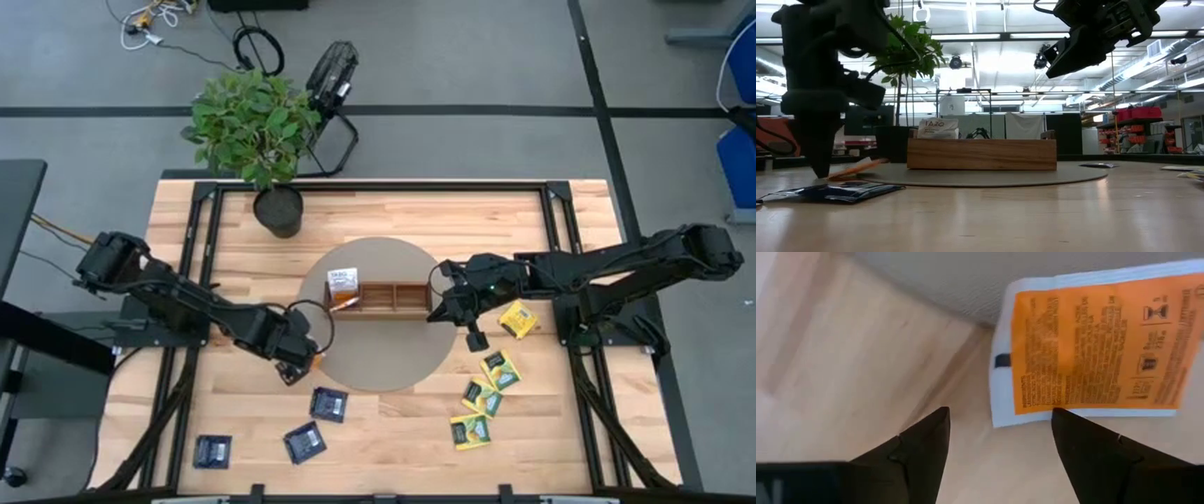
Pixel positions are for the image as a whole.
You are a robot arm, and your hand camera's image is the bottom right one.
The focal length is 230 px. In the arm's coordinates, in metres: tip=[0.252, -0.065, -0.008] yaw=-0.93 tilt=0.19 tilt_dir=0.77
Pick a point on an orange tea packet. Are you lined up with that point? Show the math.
Orange tea packet: at (1092, 342)
Spot straight below the gripper: (1002, 417)
Error right in the image ≈ 0.036 m
Error up in the image ≈ 0.036 m
Image right, in the arm's axes = (cos(yaw), sin(yaw)) = (cos(-0.93), sin(-0.93)) = (0.598, -0.802)
Image up, in the arm's axes = (-sin(yaw), cos(yaw)) = (0.802, 0.598)
Move = error right × image right + error up × image up = 0.036 × (0.598, -0.802) + 0.036 × (0.802, 0.598) = (0.050, -0.007) m
New position = tip + move = (0.252, -0.065) + (0.050, -0.007) = (0.302, -0.072) m
Length of the move = √(0.050² + (-0.007)²) = 0.050 m
Lined up (within 0.02 m)? 0.050 ≥ 0.02, so no
